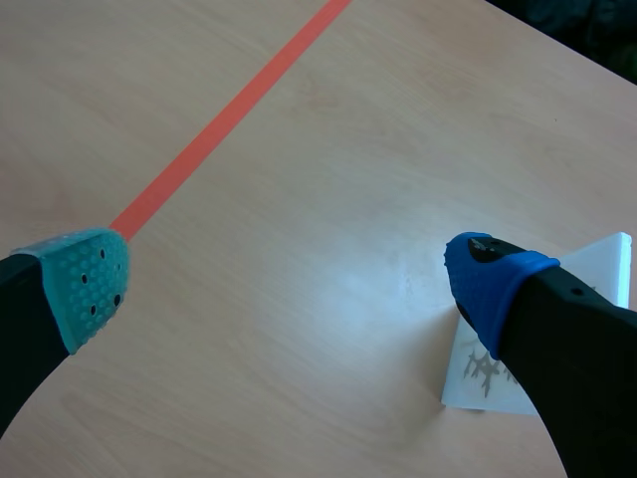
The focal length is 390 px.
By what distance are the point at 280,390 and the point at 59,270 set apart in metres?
0.230

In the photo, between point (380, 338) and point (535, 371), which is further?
point (380, 338)

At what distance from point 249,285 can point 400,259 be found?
134 mm

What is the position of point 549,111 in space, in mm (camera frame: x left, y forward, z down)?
(-275, 469, -153)

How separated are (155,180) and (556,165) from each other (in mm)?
420

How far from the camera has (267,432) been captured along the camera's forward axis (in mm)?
273

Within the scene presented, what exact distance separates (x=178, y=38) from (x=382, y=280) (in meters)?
0.316

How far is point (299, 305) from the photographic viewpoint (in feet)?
1.029

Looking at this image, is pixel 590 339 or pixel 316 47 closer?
pixel 590 339

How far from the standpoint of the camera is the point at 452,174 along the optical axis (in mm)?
398

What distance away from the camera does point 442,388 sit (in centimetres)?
31.1

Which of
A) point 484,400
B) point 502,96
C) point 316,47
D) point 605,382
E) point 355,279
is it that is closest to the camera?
point 605,382

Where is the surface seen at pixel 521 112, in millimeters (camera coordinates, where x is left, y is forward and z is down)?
(-233, 457, -148)

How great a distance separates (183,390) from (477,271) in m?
0.245

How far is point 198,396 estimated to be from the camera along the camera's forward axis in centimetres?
27.3

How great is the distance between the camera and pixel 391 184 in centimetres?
37.7

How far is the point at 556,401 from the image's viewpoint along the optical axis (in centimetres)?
7.4

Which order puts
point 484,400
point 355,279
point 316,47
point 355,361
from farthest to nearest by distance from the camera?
point 316,47 → point 355,279 → point 355,361 → point 484,400

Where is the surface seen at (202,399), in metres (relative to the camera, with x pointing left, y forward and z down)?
(0.086, 0.273, 0.115)

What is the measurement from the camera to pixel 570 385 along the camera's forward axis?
0.070 metres

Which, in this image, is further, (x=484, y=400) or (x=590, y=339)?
(x=484, y=400)

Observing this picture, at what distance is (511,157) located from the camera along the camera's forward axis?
425 mm

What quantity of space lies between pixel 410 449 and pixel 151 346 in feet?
0.674
